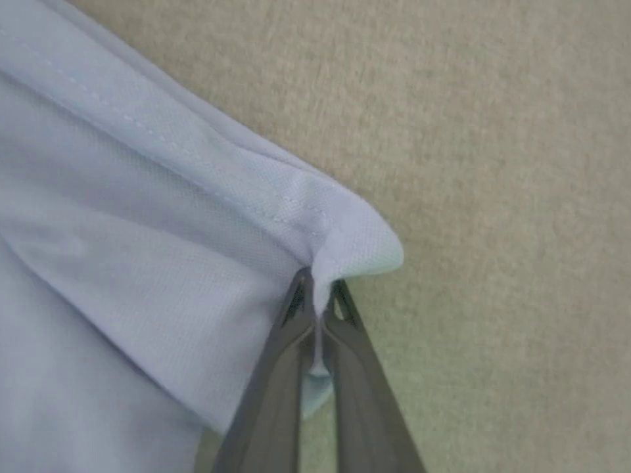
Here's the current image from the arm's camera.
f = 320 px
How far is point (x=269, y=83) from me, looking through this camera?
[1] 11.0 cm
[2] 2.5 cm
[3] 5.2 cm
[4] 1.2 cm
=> 1
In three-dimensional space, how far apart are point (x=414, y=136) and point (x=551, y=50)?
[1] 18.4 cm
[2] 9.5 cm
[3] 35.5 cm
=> 2
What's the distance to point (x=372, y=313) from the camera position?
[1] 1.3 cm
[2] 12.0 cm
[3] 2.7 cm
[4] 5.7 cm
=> 2
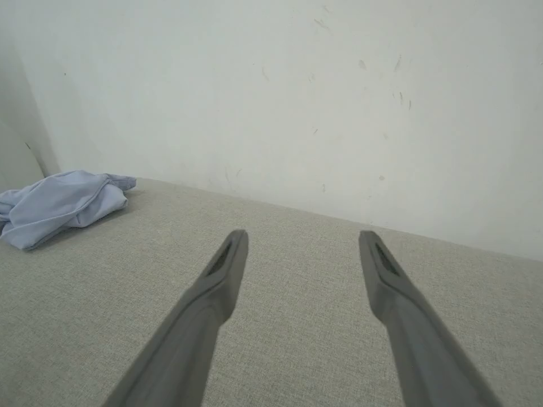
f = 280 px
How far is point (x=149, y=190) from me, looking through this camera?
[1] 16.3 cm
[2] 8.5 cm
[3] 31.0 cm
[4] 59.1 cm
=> 4
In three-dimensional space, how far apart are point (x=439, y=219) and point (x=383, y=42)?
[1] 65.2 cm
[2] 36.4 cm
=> 2
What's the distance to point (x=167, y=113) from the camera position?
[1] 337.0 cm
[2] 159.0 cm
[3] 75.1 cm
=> 3
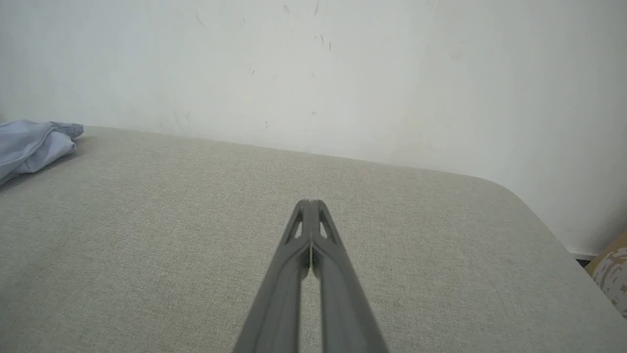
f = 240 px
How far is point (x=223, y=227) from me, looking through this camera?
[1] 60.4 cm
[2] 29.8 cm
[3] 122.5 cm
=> 2
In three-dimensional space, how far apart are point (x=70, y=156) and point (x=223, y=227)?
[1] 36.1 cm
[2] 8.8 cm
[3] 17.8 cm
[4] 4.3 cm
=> 1
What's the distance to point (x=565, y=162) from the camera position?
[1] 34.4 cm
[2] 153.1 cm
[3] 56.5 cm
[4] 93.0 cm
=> 3
